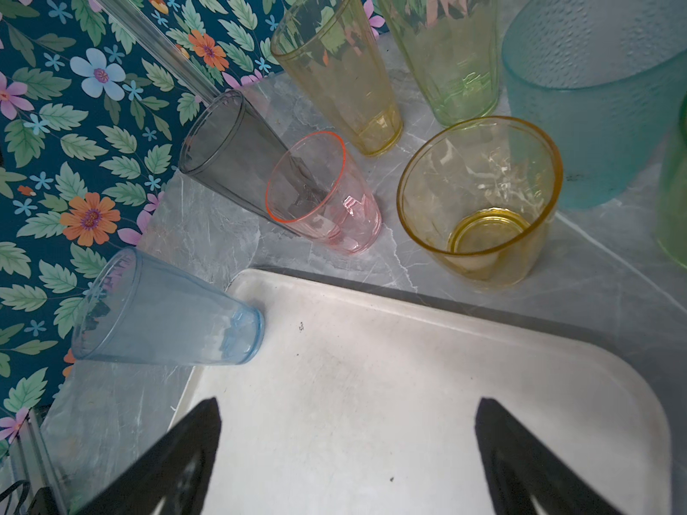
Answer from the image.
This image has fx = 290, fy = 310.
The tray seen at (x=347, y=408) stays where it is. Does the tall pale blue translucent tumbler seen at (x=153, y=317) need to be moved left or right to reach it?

Right.

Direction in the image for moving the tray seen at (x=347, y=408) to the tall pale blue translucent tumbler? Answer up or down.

Up.

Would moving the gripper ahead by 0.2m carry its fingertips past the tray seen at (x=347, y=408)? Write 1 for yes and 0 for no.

1

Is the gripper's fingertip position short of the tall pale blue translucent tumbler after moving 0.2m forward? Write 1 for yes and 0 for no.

0

